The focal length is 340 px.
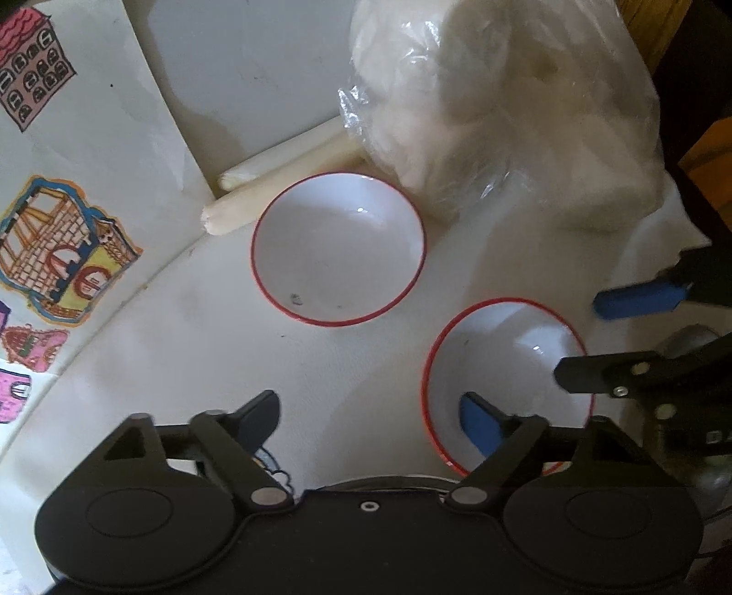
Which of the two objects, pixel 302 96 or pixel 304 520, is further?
pixel 302 96

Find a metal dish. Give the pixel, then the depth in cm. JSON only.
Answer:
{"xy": [389, 481], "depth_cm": 14.1}

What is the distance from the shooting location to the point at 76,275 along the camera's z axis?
152 mm

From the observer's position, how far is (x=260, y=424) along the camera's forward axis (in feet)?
0.389

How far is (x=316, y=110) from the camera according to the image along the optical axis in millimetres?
194

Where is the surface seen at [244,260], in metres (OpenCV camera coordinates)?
(-0.079, -0.034, 0.203)

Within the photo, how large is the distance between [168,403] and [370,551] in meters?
0.184

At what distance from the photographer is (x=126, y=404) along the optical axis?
7.02 inches

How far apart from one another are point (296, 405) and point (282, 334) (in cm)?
4.1

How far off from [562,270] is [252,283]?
0.651 ft

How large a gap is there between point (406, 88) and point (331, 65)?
3.51 inches

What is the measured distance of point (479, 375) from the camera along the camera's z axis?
181 mm

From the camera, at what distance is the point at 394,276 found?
190mm

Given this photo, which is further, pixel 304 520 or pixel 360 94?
pixel 360 94

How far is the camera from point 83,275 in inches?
6.12

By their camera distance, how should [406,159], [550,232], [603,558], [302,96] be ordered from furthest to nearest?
[550,232] > [302,96] > [406,159] > [603,558]

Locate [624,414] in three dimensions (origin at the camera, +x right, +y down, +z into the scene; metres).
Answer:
(0.164, 0.064, 0.168)

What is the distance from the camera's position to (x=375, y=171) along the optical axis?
18.8cm
